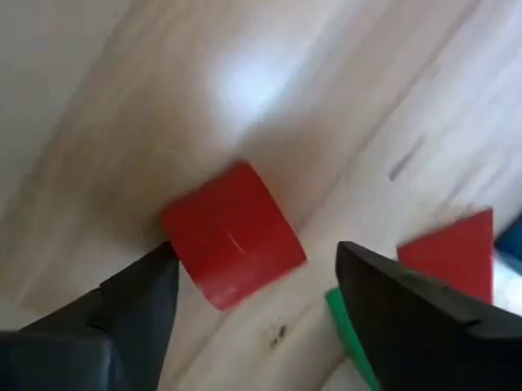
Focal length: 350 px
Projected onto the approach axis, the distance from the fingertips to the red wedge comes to 1.1 cm.
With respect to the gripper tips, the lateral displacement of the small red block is 0.9 cm left.
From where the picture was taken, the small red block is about 9.5 cm away.
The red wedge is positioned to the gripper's right.
